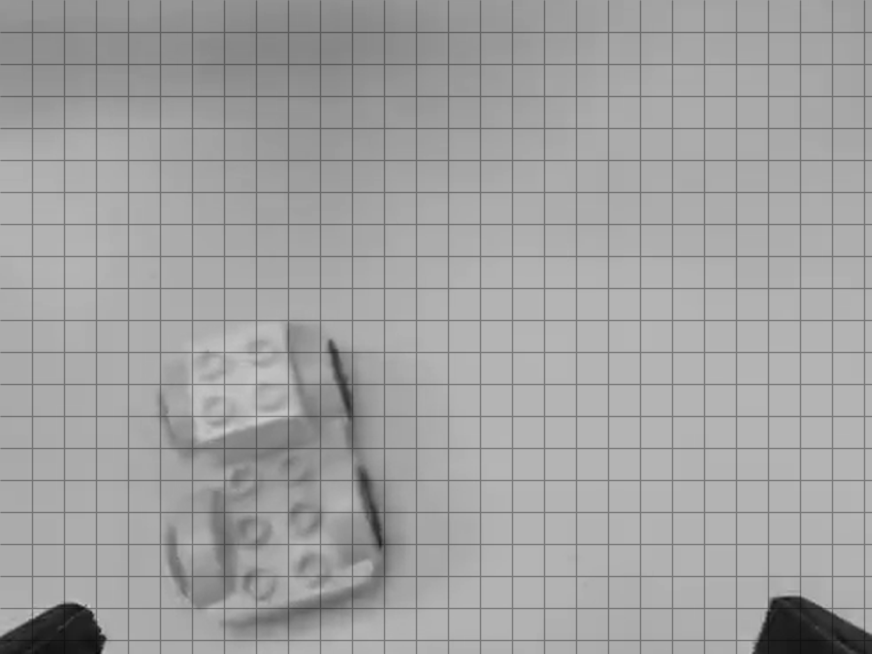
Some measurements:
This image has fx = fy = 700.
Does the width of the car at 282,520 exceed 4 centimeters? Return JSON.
{"result": true}

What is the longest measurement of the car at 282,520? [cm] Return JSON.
{"result_cm": 8.9}

